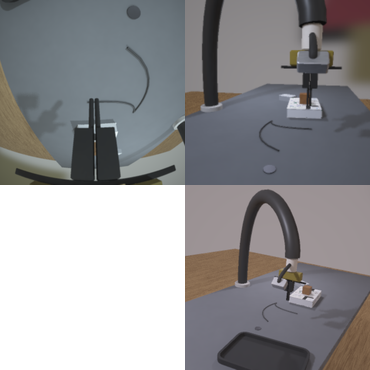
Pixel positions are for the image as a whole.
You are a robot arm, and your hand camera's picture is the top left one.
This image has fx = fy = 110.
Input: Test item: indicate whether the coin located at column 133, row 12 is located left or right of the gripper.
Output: Confirmed: right.
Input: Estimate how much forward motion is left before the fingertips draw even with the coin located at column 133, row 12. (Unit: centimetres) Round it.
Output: 10 cm in the pointing direction.
